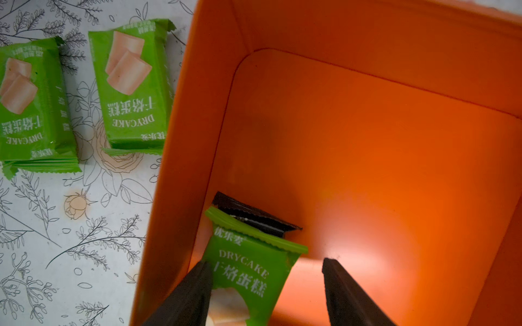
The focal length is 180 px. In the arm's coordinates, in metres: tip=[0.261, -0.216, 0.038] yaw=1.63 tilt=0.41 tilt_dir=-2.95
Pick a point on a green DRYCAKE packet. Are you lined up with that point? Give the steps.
Green DRYCAKE packet: at (254, 251)
Spot straight below the gripper: (263, 266)
Gap right in the picture ≈ -0.003 m
Gap up in the picture ≈ 0.010 m
Picture right, in the arm's axes = (cos(yaw), sin(yaw)) = (cos(1.63), sin(1.63)) = (-0.059, 0.998)
Picture up, in the arm's axes = (-sin(yaw), cos(yaw)) = (-0.998, -0.059)
Move = gap right * picture right + gap up * picture up = -0.003 * (-0.059, 0.998) + 0.010 * (-0.998, -0.059) = (-0.010, -0.004) m
Goal = tip + move = (0.261, -0.216) + (-0.010, -0.004) = (0.251, -0.220) m
Distance to move = sqrt((-0.010)^2 + (-0.004)^2) = 0.011 m
Lined up (within 0.02 m)? 0.011 < 0.02, so yes
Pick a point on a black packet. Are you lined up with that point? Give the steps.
Black packet: at (254, 219)
Spot straight below the gripper: (263, 266)
Gap right in the picture ≈ -0.006 m
Gap up in the picture ≈ 0.019 m
Picture right, in the arm's axes = (cos(yaw), sin(yaw)) = (cos(1.63), sin(1.63)) = (-0.059, 0.998)
Picture up, in the arm's axes = (-sin(yaw), cos(yaw)) = (-0.998, -0.059)
Move = gap right * picture right + gap up * picture up = -0.006 * (-0.059, 0.998) + 0.019 * (-0.998, -0.059) = (-0.019, -0.007) m
Goal = tip + move = (0.261, -0.216) + (-0.019, -0.007) = (0.242, -0.223) m
Distance to move = sqrt((-0.019)^2 + (-0.007)^2) = 0.02025 m
Lined up (within 0.02 m)? 0.02025 >= 0.02, so no
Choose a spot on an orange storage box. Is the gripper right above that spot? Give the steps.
Orange storage box: at (367, 147)
Spot straight below the gripper: (263, 266)
Gap right in the picture ≈ 0.064 m
Gap up in the picture ≈ 0.058 m
Picture right, in the arm's axes = (cos(yaw), sin(yaw)) = (cos(1.63), sin(1.63)) = (-0.059, 0.998)
Picture up, in the arm's axes = (-sin(yaw), cos(yaw)) = (-0.998, -0.059)
Move = gap right * picture right + gap up * picture up = 0.064 * (-0.059, 0.998) + 0.058 * (-0.998, -0.059) = (-0.062, 0.060) m
Goal = tip + move = (0.261, -0.216) + (-0.062, 0.060) = (0.199, -0.156) m
Distance to move = sqrt((-0.062)^2 + 0.060^2) = 0.086 m
Lined up (within 0.02 m)? 0.086 >= 0.02, so no
